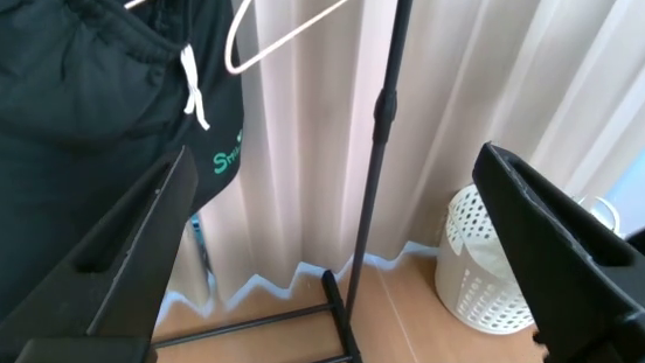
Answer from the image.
1. Distance of the spot at pixel (x=603, y=89) from the lens?
38.7 inches
2. how far away is the spot at pixel (x=106, y=20) from the spot at pixel (x=248, y=21)
11.7 inches
3. For this image, determine the depth of the spot at pixel (x=106, y=20).
14.6 inches
